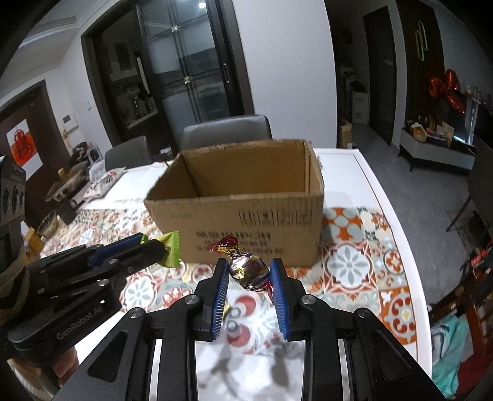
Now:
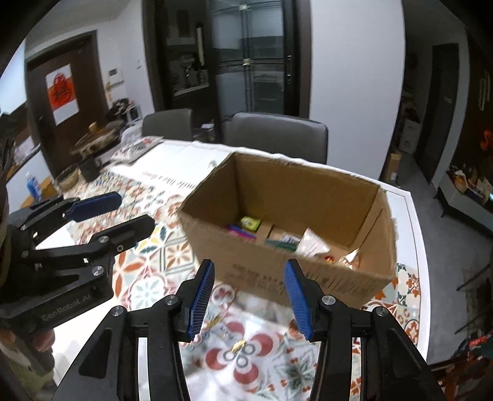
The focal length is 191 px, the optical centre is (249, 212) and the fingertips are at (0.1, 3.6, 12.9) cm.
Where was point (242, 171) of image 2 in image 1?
[193, 166]
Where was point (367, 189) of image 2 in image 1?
[295, 147]
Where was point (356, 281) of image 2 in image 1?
[290, 206]
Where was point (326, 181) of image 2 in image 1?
[259, 151]
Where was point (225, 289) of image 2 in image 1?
[202, 268]
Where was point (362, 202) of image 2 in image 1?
[296, 158]
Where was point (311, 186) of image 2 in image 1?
[250, 160]
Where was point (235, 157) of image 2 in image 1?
[183, 155]
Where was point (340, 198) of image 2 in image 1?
[276, 162]
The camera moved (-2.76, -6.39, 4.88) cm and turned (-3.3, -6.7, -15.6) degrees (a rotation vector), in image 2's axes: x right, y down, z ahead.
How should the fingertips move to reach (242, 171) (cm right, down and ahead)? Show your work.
Match in image 1: (193, 166)
Lens distortion: too large to triangulate
Depth by eye: about 30.5 cm
Right of the camera = (x - centre x) * depth / focal length = (242 - 249) * 30.5 / 191 = -1.1 cm
Down from the camera = (y - centre y) * depth / focal length = (171 - 212) * 30.5 / 191 = -6.5 cm
From the fingertips = (right, down, depth) - fingertips = (-1.1, -6.5, 30.5) - (0.1, 3.6, 12.9) = (-1.2, -10.1, 17.6) cm
Between the fingers? no
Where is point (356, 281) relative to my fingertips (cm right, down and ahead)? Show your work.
Match in image 1: (290, 206)
Lens distortion: too large to triangulate
Depth by eye: about 14.2 cm
Right of the camera: about 9.5 cm
Down from the camera: about 6.1 cm
From the fingertips = (right, down, depth) - fingertips = (9.5, 6.1, 14.2) - (0.1, 3.6, 12.9) = (9.4, 2.5, 1.3) cm
Between the fingers? no
